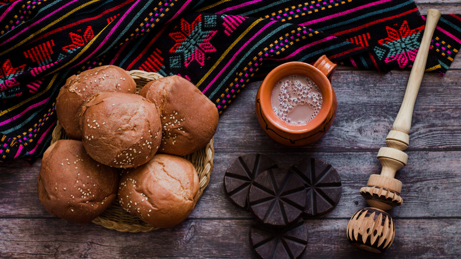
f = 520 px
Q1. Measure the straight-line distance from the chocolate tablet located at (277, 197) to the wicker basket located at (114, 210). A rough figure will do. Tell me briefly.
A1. Roughly 22 centimeters.

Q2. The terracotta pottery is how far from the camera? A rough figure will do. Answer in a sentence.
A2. That's 68 centimeters.

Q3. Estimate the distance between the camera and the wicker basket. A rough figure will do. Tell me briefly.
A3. Maybe 72 centimeters.

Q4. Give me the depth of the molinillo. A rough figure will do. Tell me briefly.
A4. 70 centimeters from the camera.

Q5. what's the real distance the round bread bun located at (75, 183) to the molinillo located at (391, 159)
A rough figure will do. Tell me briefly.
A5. Best guess: 41 centimeters.

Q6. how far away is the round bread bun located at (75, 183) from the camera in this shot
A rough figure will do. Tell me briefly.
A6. Close to 65 centimeters.

